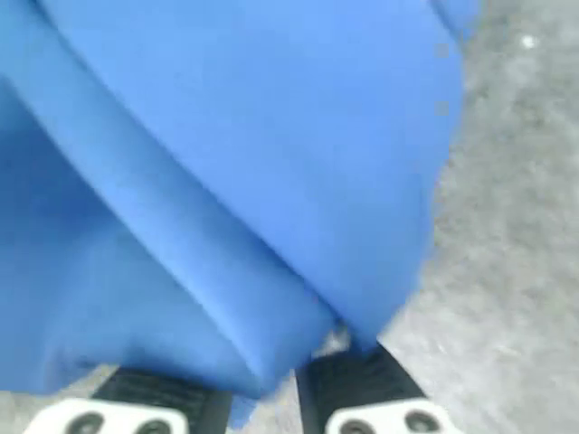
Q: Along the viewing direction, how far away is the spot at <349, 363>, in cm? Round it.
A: 9
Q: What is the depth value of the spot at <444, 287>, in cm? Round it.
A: 14
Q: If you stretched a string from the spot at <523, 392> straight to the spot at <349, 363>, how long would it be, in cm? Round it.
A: 11
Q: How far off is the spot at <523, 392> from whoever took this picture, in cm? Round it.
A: 16
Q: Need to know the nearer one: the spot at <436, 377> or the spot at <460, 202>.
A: spot at <460, 202>
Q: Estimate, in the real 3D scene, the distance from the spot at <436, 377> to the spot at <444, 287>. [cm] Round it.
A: 4
